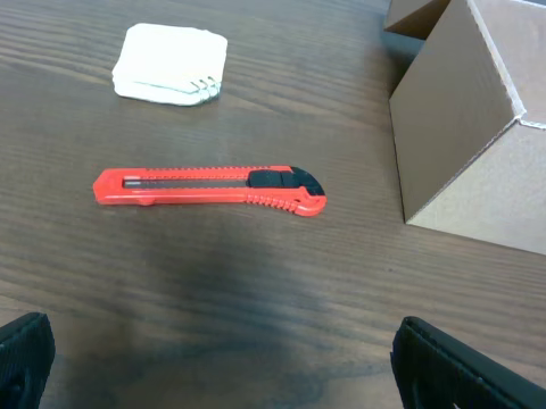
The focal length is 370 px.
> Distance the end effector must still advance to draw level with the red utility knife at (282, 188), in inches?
5.9 inches.
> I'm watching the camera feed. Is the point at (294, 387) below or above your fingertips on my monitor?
Below.
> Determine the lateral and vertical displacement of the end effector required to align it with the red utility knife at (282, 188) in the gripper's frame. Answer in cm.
3.9 centimetres to the right; 2.3 centimetres down.
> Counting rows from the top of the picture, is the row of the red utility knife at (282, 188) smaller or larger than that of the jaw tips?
Smaller.
